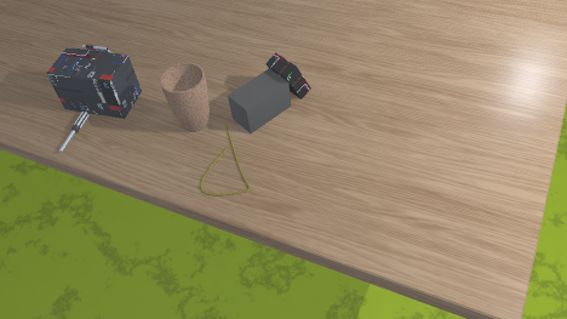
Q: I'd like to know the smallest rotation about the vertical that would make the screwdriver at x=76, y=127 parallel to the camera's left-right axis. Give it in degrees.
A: 75
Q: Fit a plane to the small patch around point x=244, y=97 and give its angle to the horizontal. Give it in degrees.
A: 1
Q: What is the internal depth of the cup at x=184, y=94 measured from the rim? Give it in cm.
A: 10
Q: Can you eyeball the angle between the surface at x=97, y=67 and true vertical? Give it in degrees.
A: 90
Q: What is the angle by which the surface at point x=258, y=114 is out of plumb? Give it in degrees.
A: 0
